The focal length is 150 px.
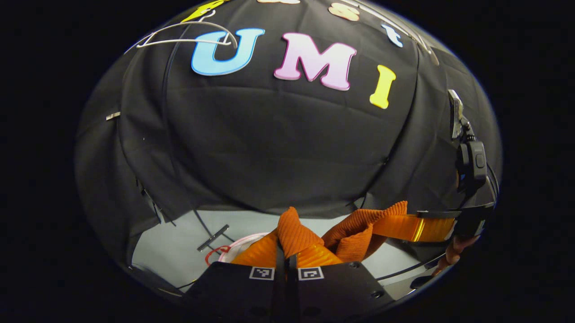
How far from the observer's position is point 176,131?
53.0 centimetres

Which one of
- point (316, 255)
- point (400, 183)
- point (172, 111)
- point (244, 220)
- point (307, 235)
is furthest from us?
point (244, 220)

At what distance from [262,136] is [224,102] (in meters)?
0.25

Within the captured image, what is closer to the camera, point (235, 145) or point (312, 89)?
point (312, 89)

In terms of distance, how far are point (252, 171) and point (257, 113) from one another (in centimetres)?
34.9

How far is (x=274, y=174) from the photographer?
0.80 metres

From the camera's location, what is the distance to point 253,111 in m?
0.57

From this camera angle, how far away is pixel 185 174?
26.86 inches

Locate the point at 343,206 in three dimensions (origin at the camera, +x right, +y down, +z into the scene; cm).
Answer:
(48.8, 42.0, 113.7)

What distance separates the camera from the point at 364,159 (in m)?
0.83

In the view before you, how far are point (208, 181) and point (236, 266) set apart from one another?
809 millimetres

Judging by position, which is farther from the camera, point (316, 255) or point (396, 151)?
point (396, 151)

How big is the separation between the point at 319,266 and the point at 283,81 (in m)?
0.65

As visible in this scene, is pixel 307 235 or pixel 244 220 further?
pixel 244 220

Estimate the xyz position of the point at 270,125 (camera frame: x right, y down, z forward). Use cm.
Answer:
(-7.7, -19.9, 63.0)

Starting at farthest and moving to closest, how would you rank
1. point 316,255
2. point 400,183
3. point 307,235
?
1. point 400,183
2. point 307,235
3. point 316,255

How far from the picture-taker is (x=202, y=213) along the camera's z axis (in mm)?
933

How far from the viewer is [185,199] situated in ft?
2.61

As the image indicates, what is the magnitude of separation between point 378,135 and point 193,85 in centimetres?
103.0

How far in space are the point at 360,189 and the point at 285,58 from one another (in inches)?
43.80

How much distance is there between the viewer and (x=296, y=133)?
0.67 metres

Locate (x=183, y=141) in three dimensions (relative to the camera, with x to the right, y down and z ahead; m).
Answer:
(-0.515, -0.131, 0.568)

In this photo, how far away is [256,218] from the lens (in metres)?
1.02
